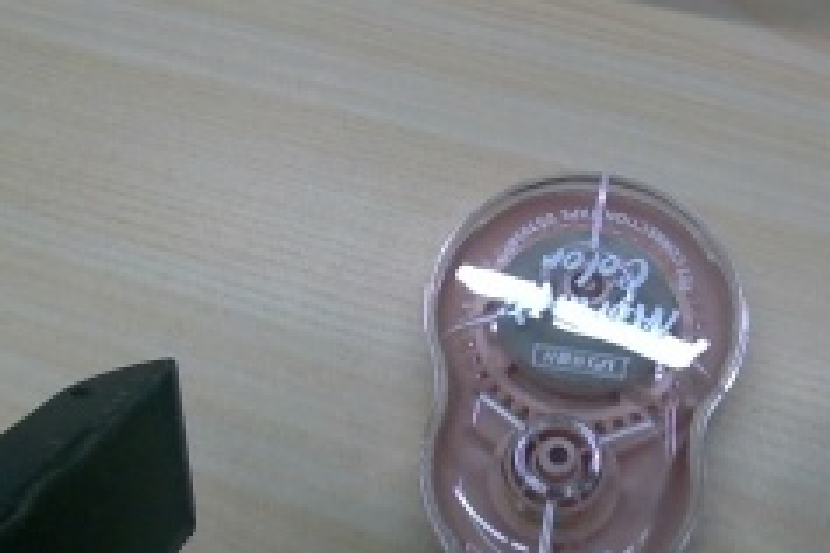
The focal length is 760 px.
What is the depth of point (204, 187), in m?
0.154
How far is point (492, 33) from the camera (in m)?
0.175
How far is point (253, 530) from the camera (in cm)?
11.9
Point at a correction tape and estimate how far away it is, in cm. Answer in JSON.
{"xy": [586, 313], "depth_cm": 11.7}
